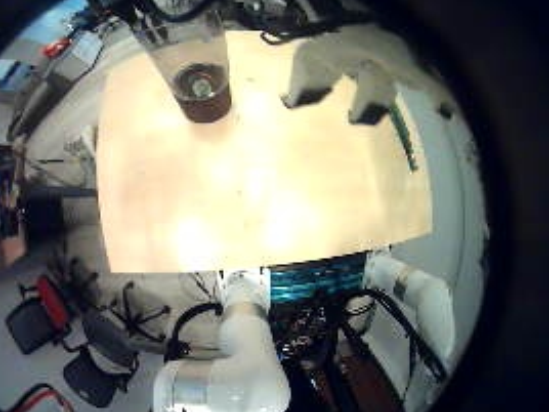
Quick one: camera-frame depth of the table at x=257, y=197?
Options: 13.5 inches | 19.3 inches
13.5 inches
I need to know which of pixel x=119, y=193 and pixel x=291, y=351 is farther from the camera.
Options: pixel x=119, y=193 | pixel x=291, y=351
pixel x=291, y=351
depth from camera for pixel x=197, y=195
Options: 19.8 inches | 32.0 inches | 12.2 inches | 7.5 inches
12.2 inches
